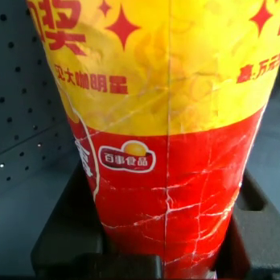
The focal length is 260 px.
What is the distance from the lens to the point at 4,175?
302 millimetres

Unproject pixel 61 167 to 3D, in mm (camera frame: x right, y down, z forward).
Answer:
(-105, 37, 351)

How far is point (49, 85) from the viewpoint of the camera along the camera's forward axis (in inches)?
11.67

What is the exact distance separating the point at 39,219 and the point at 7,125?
10.9cm

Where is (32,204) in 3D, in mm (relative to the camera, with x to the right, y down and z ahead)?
(-126, 76, 303)

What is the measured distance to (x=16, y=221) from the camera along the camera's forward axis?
28.6 cm

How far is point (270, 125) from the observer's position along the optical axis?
1.559 feet

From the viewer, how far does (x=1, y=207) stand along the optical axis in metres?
0.297

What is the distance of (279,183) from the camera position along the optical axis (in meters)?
0.368

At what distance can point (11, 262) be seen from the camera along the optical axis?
0.252 meters

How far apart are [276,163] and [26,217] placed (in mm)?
356

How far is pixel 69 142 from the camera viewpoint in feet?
1.192

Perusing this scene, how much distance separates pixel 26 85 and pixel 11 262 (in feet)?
0.590

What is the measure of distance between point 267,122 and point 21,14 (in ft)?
1.390

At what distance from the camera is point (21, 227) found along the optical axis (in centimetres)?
28.1

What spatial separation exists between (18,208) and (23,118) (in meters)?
0.104

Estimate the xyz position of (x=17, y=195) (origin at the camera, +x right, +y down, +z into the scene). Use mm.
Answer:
(-148, 67, 311)
